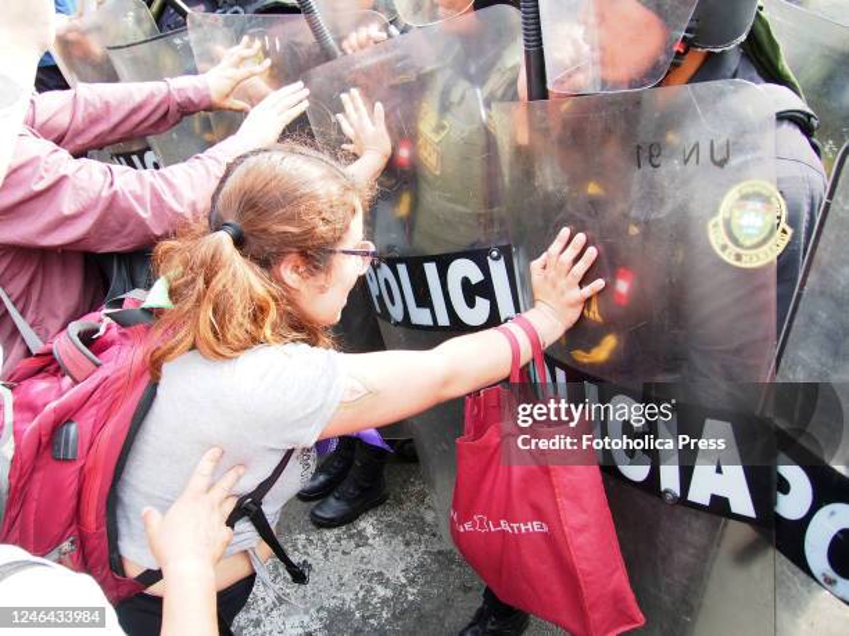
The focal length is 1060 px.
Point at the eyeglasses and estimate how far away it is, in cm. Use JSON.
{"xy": [361, 254], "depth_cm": 177.6}
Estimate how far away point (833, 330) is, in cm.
151.7
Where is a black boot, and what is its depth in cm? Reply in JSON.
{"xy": [354, 489], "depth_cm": 278.4}
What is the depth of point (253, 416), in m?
1.62
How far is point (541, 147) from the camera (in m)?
1.75
